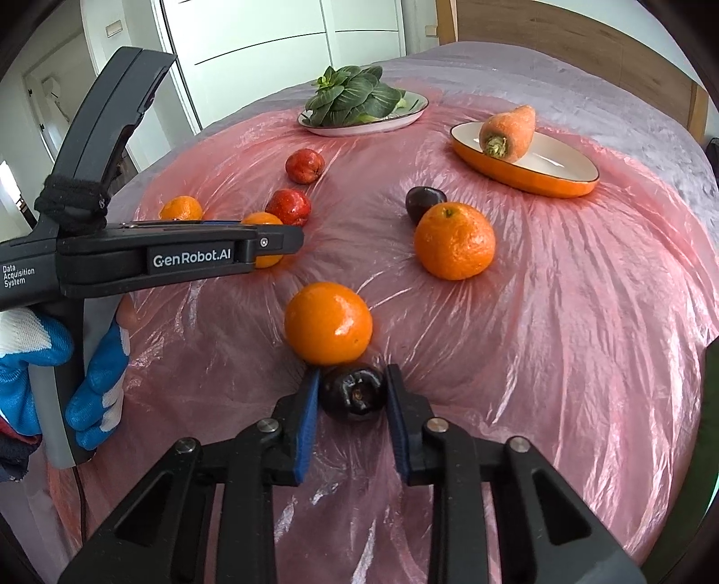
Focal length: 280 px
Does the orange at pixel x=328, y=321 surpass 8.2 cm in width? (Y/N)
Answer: N
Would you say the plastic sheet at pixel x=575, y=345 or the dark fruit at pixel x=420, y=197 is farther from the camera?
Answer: the dark fruit
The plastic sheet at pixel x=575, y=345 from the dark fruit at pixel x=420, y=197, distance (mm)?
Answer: 127 mm
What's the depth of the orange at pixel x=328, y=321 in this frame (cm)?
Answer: 11.3 cm
